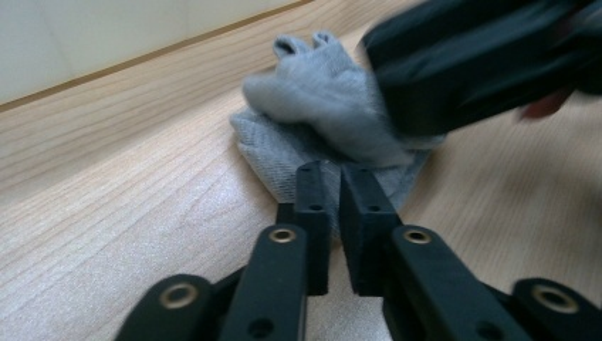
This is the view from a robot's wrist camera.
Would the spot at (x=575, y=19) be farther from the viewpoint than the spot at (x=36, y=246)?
no
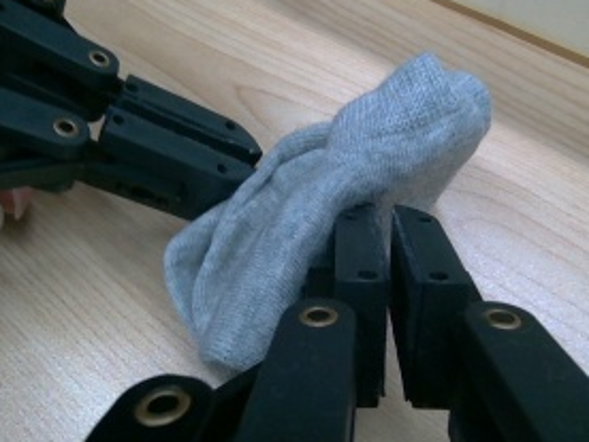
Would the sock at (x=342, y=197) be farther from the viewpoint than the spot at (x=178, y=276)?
no
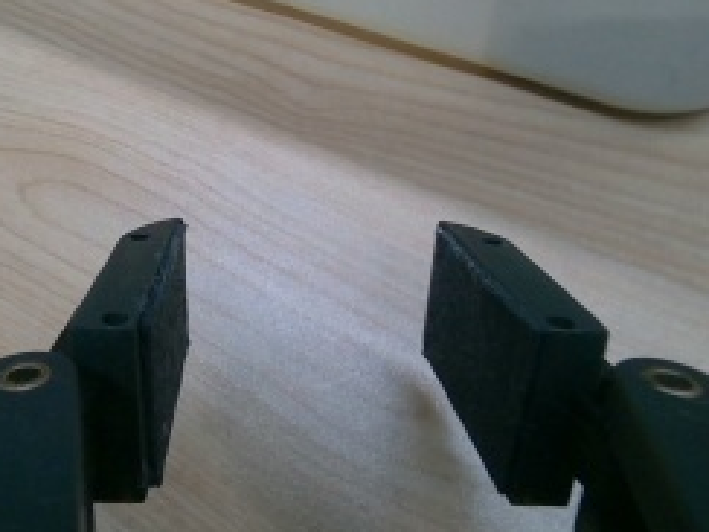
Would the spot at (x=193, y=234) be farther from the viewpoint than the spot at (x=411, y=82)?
no
